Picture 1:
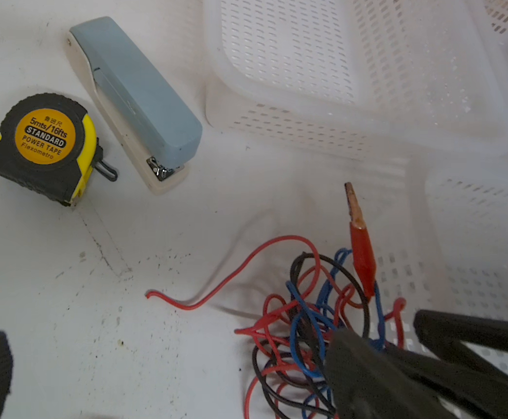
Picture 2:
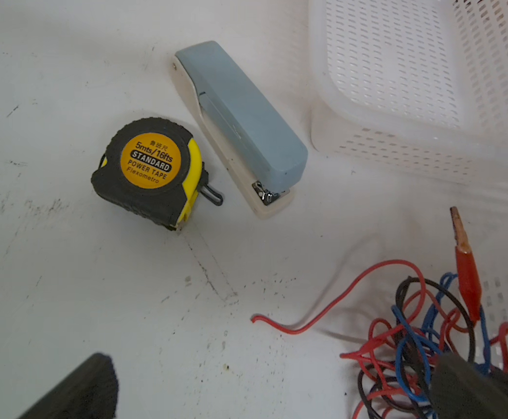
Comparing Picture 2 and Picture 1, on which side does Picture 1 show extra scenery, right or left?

right

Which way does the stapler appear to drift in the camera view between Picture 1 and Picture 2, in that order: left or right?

right

